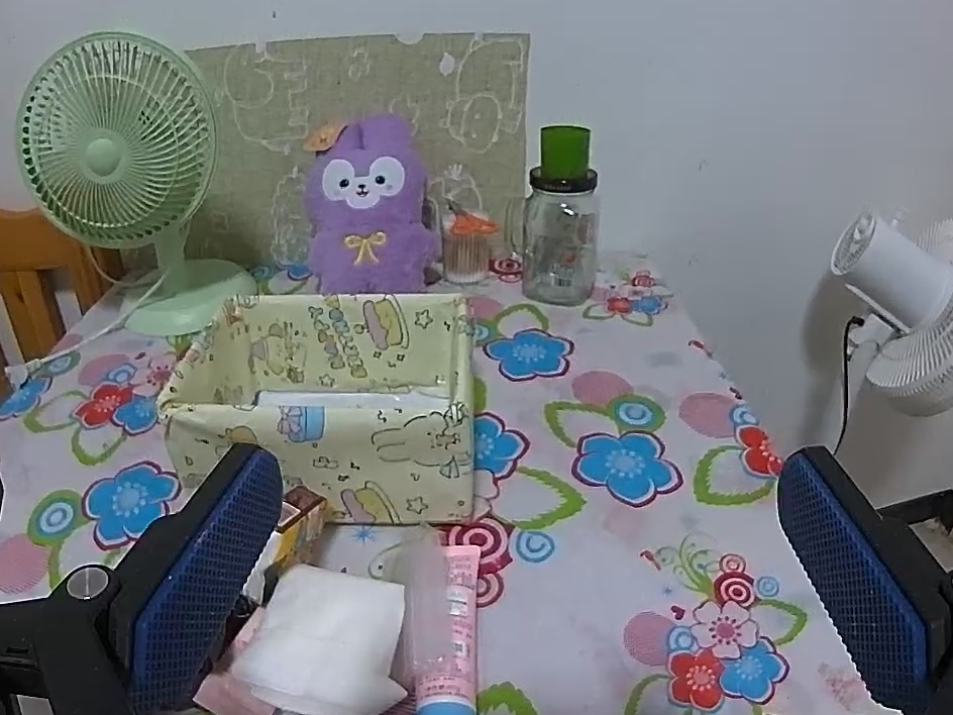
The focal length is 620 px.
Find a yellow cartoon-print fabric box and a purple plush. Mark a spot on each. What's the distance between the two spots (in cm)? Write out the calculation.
Yellow cartoon-print fabric box: pixel (332, 433), depth ≈ 34.0 cm
Purple plush: pixel (367, 211), depth ≈ 64.7 cm
Difference across the image ≈ 17.0 cm
Depth difference = 64.7 - 34.0 = 30.7 cm
Distance = √(difference across the image² + depth difference²) = √(17.0² + 30.7²) = 35.1 cm
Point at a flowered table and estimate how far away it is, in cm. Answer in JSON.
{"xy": [635, 494], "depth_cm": 42.0}
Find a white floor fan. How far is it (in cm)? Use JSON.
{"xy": [933, 312], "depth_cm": 68.3}
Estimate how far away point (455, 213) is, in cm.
73.7
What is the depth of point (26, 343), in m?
0.732
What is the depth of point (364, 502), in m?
0.368
